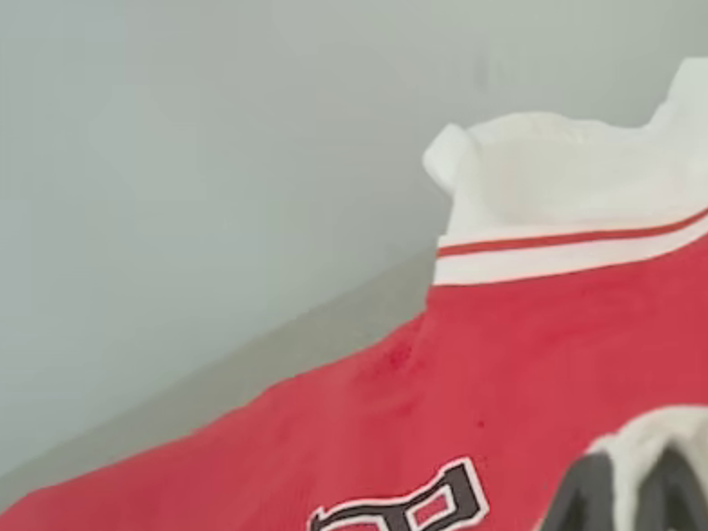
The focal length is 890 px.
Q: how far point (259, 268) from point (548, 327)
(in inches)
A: Somewhere around 14.6 inches.
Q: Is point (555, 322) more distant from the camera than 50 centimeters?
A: No.
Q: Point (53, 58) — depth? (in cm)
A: The depth is 56.4 centimeters.
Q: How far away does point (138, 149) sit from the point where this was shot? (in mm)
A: Depth: 584 millimeters.
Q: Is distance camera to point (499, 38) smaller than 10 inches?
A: No.
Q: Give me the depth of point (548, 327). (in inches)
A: Somewhere near 10.2 inches.
